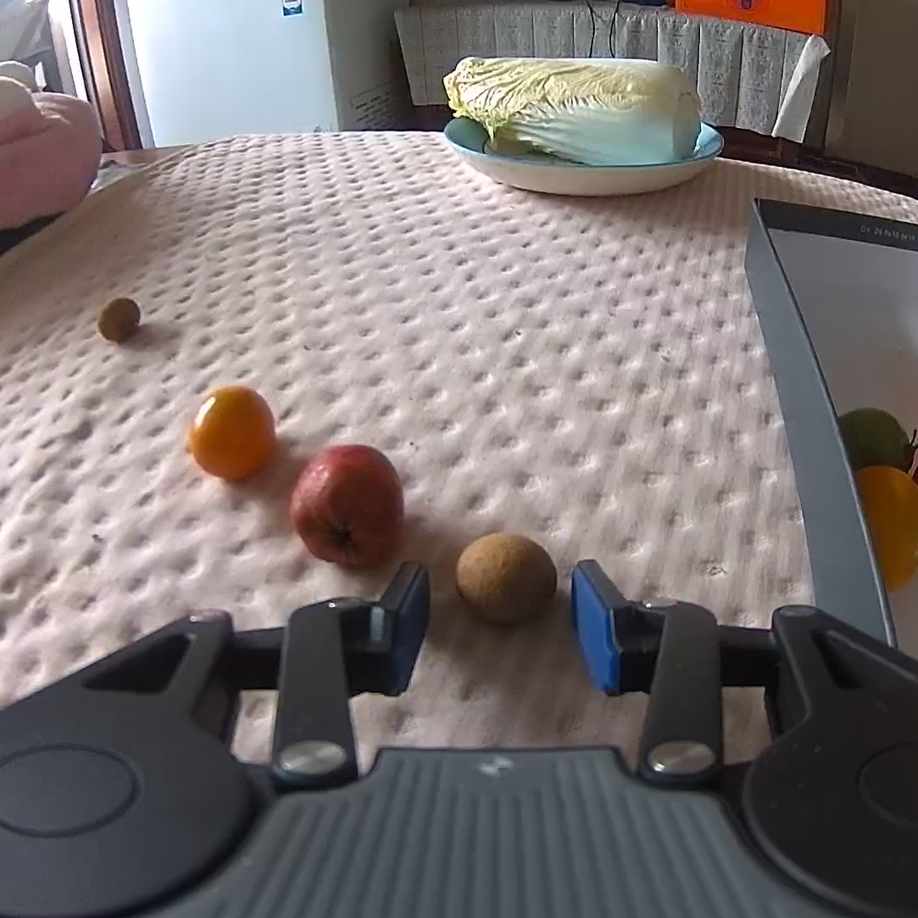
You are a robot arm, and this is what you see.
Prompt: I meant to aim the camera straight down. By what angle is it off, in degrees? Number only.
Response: 46

